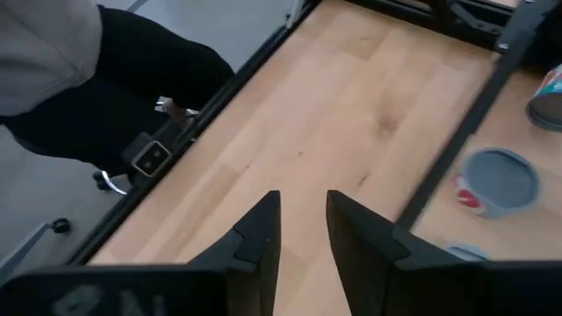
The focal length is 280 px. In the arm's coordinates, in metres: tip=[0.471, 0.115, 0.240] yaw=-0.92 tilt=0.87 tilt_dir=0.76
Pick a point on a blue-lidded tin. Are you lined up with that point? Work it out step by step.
Blue-lidded tin: pixel (547, 118)
Going straight down, the gripper lands at: (316, 274)
Error right in the picture: about 0.287 m
Error up in the picture: about 0.167 m
Picture right, in the arm's axes = (cos(yaw), sin(yaw)) = (cos(-0.92), sin(-0.92)) = (0.606, -0.796)
Picture up, in the arm's axes = (-sin(yaw), cos(yaw)) = (0.796, 0.606)
Move = error right * picture right + error up * picture up = 0.287 * (0.606, -0.796) + 0.167 * (0.796, 0.606) = (0.307, -0.127) m
Goal = tip + move = (0.471, 0.115) + (0.307, -0.127) = (0.778, -0.012) m
Length of the move = sqrt(0.307^2 + (-0.127)^2) = 0.332 m
Lined up (within 0.02 m)? 0.332 >= 0.02, so no
